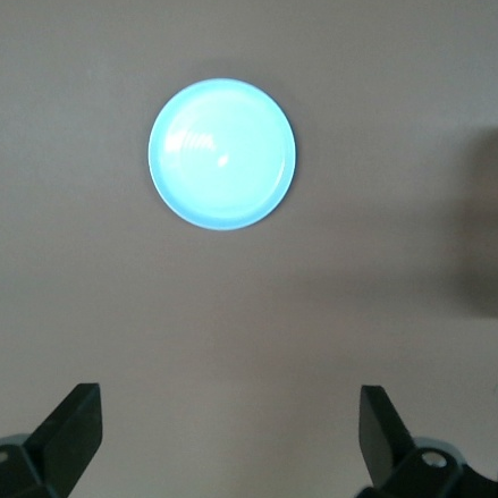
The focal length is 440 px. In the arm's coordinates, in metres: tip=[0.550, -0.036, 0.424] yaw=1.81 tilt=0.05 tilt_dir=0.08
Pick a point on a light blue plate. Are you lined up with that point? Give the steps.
Light blue plate: at (222, 140)
Spot straight below the gripper: (252, 247)
Gap right in the picture ≈ -0.036 m
Gap up in the picture ≈ 0.140 m
Picture right, in the arm's axes = (cos(yaw), sin(yaw)) = (cos(1.81), sin(1.81)) = (-0.237, 0.972)
Picture up, in the arm's axes = (-sin(yaw), cos(yaw)) = (-0.972, -0.237)
Move = gap right × picture right + gap up × picture up = -0.036 × (-0.237, 0.972) + 0.140 × (-0.972, -0.237) = (-0.128, -0.068) m
Target = tip + move = (0.550, -0.036) + (-0.128, -0.068) = (0.422, -0.104) m
Length of the move = √((-0.128)² + (-0.068)²) = 0.145 m
Lined up (within 0.02 m)? 0.145 ≥ 0.02, so no
